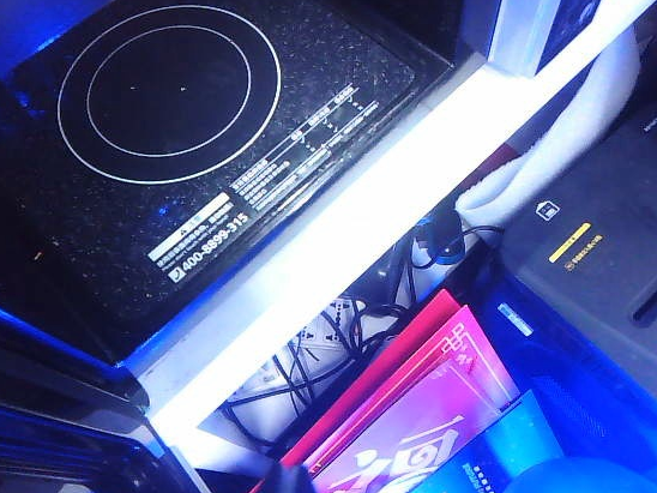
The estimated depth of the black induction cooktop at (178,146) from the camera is 14.7 in.
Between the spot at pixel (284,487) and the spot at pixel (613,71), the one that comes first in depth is the spot at pixel (284,487).
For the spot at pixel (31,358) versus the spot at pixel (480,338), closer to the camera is the spot at pixel (31,358).
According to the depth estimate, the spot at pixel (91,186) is 14.4 in from the camera.
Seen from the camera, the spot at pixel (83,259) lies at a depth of 13.4 in.
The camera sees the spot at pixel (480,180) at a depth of 26.8 in.
